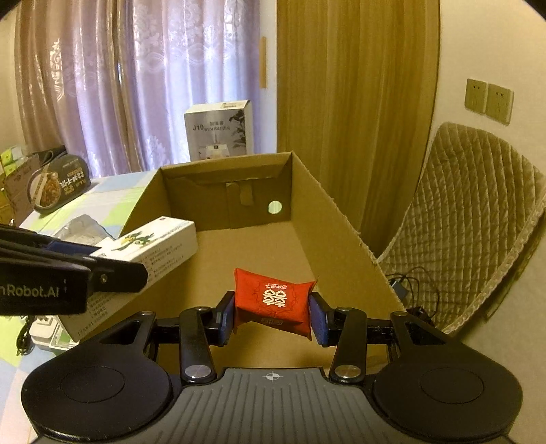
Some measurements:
Tell me how far into the scene the cardboard box near (317, 225) sits, measured from the camera. Use inches. Format: JSON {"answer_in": 12.1}
I'd like the distance from the camera to the spot at (467, 384). Use inches. Format: JSON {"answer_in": 1.6}
Along the viewing direction, how far away is the spot at (250, 168)? Use inches. Format: JSON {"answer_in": 15.1}
